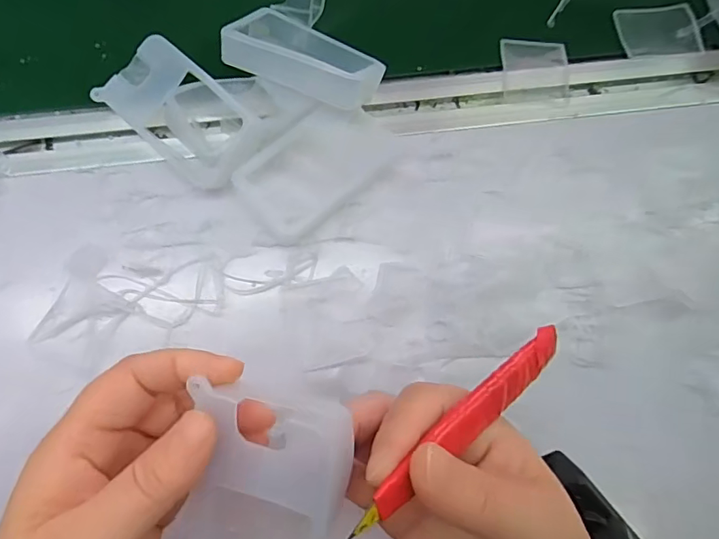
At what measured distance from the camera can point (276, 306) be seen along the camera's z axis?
288 millimetres

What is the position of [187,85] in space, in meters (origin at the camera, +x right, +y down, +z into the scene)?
(-0.105, -0.112, 0.286)

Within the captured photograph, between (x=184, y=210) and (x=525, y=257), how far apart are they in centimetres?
20.9

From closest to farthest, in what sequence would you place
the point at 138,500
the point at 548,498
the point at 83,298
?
the point at 138,500, the point at 548,498, the point at 83,298

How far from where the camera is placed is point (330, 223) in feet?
0.987

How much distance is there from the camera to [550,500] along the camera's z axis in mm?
182

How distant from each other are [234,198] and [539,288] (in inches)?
7.55

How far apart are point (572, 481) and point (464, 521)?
0.111 meters

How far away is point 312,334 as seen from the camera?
28.6 cm

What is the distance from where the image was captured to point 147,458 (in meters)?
0.157

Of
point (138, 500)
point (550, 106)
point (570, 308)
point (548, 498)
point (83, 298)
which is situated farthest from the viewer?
point (550, 106)

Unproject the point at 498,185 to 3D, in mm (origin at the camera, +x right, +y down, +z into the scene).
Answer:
(86, -54, 323)

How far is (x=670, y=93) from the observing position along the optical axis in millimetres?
366

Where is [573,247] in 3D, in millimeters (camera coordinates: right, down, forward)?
(129, -14, 317)

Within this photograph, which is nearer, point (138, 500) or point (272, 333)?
point (138, 500)

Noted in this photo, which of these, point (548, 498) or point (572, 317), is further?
point (572, 317)

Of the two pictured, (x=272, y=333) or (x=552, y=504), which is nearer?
(x=552, y=504)

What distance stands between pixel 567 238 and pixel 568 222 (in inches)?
0.43

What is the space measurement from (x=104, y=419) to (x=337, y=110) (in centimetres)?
21.8

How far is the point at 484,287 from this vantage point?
0.994 ft

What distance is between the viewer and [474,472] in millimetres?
166

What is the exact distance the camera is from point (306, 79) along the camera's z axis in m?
0.300

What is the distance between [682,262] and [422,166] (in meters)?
0.166
